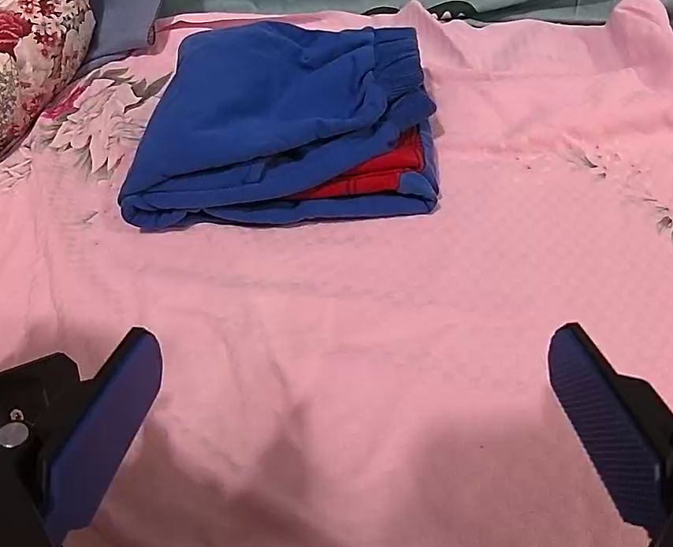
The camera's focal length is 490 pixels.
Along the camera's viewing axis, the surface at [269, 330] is 9.1 inches out.
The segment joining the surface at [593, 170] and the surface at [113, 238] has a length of 12.6 inches.
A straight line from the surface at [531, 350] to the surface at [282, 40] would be 10.6 inches long.
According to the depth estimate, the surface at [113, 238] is 11.6 inches from the camera.
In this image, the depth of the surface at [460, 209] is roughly 10.9 inches.
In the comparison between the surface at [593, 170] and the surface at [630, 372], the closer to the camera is the surface at [630, 372].
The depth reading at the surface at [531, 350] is 8.0 inches.
